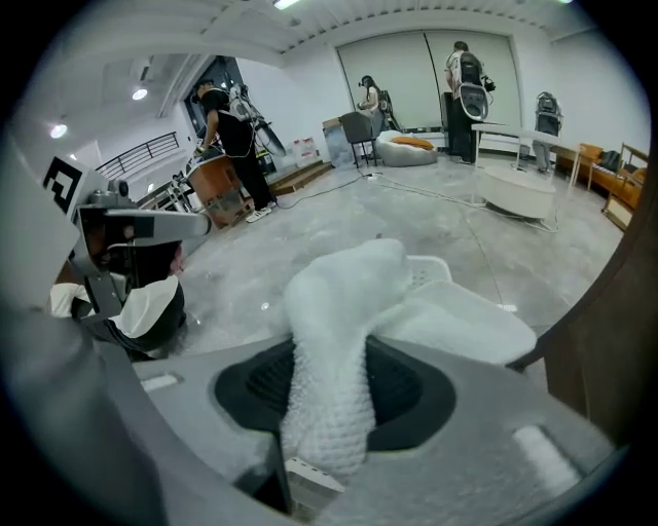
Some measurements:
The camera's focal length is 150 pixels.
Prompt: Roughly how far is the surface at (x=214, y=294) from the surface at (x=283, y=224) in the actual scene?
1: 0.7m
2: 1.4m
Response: 1: 0.7m

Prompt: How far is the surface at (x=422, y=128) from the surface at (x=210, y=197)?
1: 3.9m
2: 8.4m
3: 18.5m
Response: 1: 3.9m

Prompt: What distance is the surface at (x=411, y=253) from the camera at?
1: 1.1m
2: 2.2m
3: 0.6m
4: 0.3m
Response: 3: 0.6m

